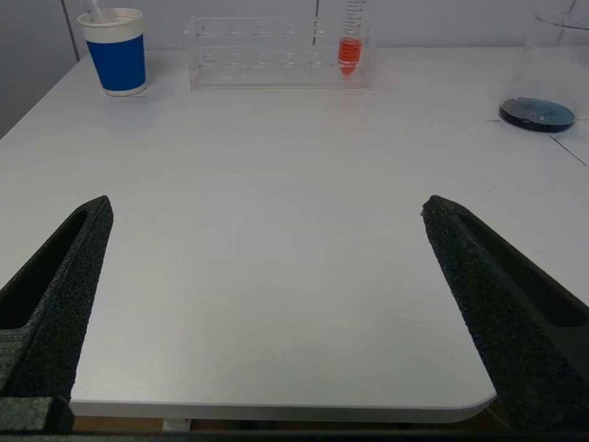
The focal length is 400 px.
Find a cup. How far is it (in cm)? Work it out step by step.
Location: (111, 25)
Edges: (90, 53), (143, 50)
Size in the image = sqrt((143 - 90)^2 + (53 - 50)^2) = 53 px
Real size: about 6.6 cm
Distance = focal length * real size / size in the image = 400 * 6.6 / 53 = 49.8 cm
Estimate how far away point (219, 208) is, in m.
0.336
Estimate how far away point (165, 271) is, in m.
0.285
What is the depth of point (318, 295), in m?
0.264
